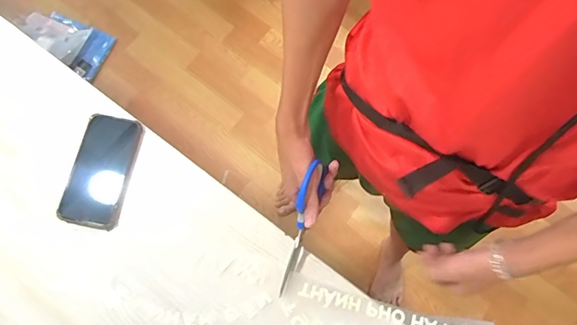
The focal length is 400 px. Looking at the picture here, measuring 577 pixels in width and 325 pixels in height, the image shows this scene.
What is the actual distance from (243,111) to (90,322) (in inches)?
39.61

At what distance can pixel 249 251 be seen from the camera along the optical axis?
0.566m

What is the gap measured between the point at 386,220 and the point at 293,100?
0.929m

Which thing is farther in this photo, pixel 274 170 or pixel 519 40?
pixel 274 170

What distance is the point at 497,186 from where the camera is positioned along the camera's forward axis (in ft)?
1.428

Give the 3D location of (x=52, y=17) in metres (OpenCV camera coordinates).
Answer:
(-0.904, -0.555, 1.540)

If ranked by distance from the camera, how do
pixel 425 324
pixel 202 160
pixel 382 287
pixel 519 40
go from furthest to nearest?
pixel 202 160 > pixel 382 287 > pixel 425 324 > pixel 519 40

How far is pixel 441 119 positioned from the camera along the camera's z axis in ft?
1.243

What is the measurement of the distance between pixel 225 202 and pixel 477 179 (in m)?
0.335

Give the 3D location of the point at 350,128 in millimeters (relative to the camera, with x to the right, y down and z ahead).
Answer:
(81, -45, 534)

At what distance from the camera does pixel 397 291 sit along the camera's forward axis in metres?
1.270

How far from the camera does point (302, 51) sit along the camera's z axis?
471 millimetres

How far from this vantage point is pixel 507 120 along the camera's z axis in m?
0.327

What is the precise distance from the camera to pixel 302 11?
44.7 centimetres

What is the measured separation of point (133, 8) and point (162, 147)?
1.196 metres

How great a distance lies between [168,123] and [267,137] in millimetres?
351

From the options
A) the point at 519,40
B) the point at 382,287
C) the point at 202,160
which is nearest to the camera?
the point at 519,40

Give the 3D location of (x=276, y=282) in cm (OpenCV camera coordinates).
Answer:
(-1.6, 16.4, 55.0)

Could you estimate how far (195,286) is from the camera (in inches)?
21.86

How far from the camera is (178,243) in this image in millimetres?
572

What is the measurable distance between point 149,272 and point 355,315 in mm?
288

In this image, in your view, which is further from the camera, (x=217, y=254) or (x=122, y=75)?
(x=122, y=75)

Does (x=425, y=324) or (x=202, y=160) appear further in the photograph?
(x=202, y=160)
